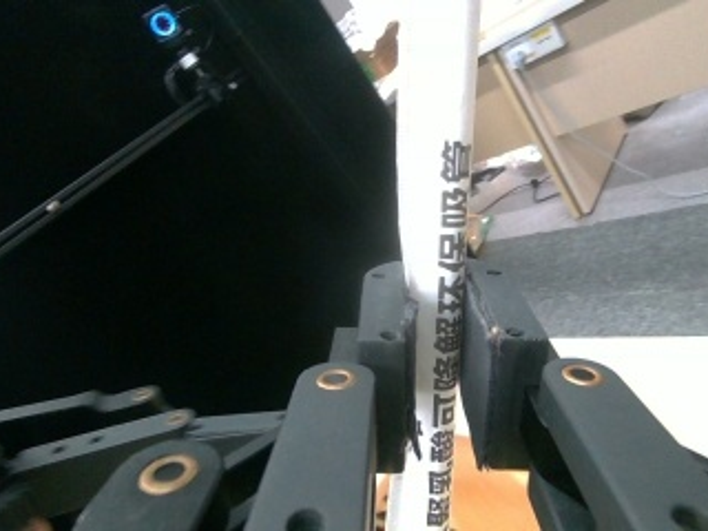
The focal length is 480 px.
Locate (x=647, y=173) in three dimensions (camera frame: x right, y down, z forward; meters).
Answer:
(1.067, -0.335, 1.669)

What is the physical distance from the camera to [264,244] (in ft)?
4.627

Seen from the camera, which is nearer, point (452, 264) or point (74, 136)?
point (452, 264)

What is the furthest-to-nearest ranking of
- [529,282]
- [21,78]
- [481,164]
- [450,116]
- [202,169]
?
[481,164] → [529,282] → [202,169] → [21,78] → [450,116]

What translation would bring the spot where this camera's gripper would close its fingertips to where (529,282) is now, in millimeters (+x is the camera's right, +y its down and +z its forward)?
(592, 51, 1510)

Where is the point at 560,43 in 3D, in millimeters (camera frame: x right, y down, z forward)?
(615, -662, 1381)

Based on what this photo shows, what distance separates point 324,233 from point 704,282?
41.40 inches

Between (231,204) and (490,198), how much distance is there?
135.9 centimetres

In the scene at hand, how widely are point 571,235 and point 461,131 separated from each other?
1.758 metres

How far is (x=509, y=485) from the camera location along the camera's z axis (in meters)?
0.254

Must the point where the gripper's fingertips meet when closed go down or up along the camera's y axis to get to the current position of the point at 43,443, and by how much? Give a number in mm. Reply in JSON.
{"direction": "down", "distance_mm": 51}

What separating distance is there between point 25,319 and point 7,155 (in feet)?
1.157

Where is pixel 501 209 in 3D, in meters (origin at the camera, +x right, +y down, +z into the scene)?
(0.669, -0.256, 2.140)

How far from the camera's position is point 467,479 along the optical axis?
26.5 cm

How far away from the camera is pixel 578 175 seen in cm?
170.2

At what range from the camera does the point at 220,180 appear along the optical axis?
1343 mm

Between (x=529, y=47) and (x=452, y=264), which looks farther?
(x=529, y=47)

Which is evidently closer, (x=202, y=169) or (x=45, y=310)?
(x=45, y=310)

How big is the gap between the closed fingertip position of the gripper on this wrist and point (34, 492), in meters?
0.128

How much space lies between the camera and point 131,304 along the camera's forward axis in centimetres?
122.3

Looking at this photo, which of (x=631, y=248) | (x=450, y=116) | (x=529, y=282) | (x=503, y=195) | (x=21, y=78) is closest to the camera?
(x=450, y=116)

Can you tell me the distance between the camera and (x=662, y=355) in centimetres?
36.6

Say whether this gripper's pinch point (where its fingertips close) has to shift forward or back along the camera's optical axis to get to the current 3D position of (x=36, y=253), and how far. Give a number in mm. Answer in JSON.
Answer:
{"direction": "forward", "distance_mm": 1001}

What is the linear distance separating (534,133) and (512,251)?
0.458 meters

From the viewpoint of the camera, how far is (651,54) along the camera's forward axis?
127.9cm

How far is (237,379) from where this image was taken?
1373 millimetres
